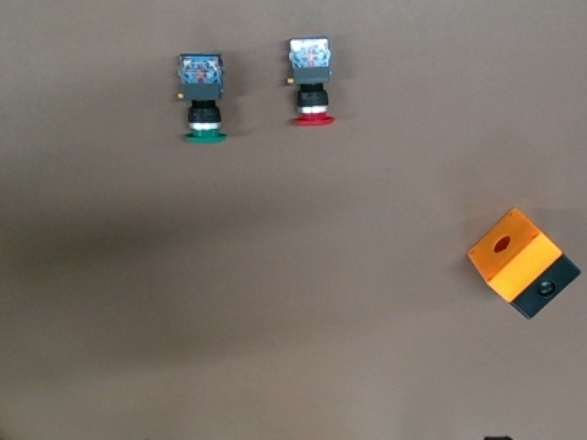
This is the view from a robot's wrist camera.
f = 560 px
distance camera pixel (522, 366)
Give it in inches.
Roughly 25.4 inches from the viewpoint.

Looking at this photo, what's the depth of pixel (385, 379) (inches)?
25.7 inches or so.

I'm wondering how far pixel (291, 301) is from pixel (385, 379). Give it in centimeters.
Close to 15.4 centimeters.

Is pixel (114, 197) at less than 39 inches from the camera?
Yes

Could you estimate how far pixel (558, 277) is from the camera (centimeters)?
I'd estimate 52.1 centimeters.

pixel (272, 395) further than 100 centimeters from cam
No

